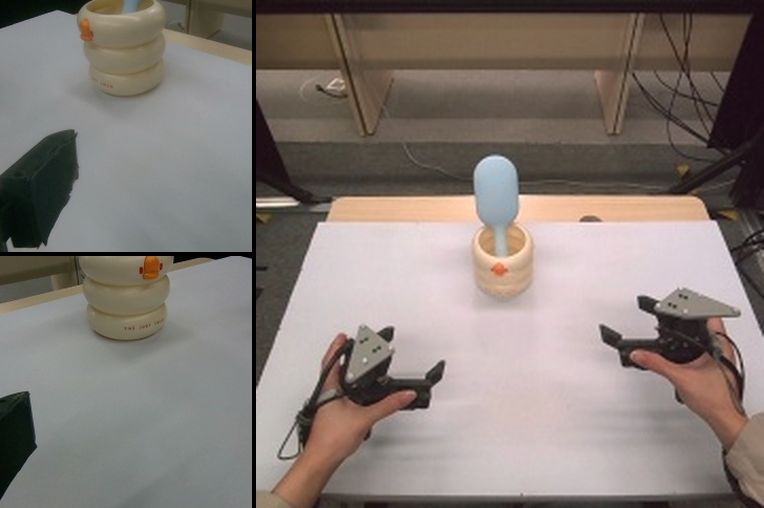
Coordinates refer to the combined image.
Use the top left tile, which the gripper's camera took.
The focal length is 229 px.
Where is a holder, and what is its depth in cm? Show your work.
Position in the image: (124, 47)
Endpoints: (84, 47), (164, 47)
Apparent size = 164 − 84 = 80 px
Real size ≈ 9.5 cm
Distance = focal length × real size / apparent size = 229 × 9.5 / 80 = 27.2 cm
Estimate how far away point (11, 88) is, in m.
0.324
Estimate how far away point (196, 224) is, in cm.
17.4
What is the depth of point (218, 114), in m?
0.269
